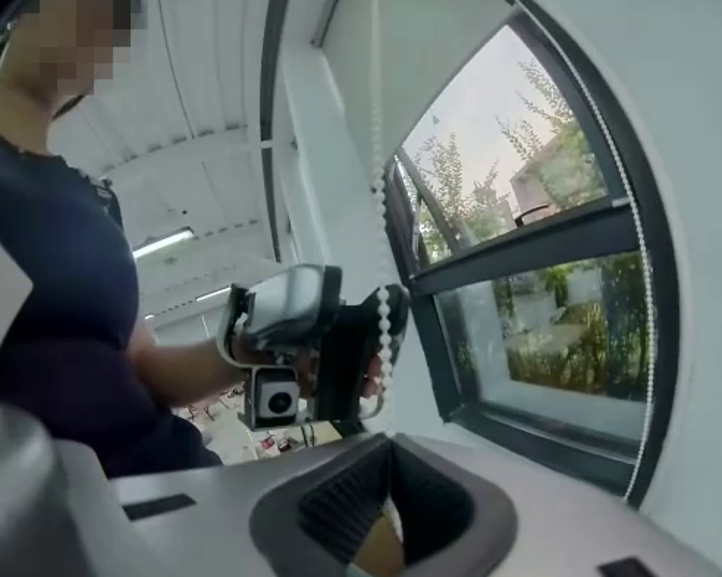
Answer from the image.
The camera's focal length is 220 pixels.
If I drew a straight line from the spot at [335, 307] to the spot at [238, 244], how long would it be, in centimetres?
435.6 cm
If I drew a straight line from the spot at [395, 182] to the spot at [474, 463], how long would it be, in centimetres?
98.4 cm
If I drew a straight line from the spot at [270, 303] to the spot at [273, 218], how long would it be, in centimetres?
352.3 cm
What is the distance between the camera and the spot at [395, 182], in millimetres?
895 mm
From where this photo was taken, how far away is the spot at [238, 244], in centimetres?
378.3 cm
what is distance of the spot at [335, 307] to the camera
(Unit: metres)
0.089 m
